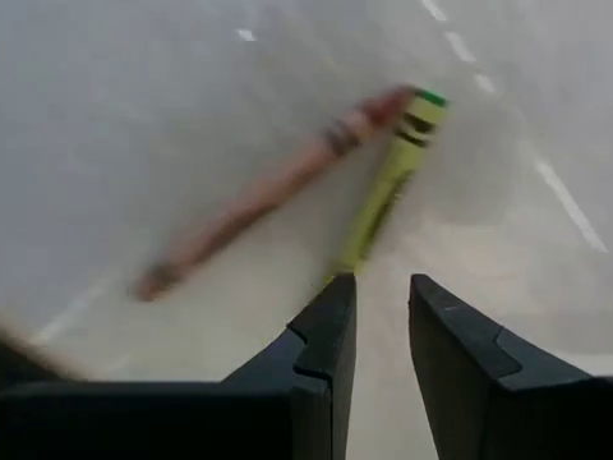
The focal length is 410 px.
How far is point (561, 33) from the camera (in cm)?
10.4
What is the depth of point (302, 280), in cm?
12.6
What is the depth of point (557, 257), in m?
0.129
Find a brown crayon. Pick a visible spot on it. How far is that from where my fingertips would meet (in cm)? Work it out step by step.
Where the fingertips would meet: pixel (392, 299), depth ≈ 10.9 cm
Brown crayon: pixel (355, 128), depth ≈ 10.8 cm
Forward = object depth − fingertip depth = 10.8 − 10.9 = -0.1 cm
Right of the fingertips ≈ -1.0 cm
Down from the fingertips ≈ -4.5 cm
Distance = √(forward² + right² + down²) = √((-0.1)² + (-1.0)² + (-4.5)²) = 4.6 cm
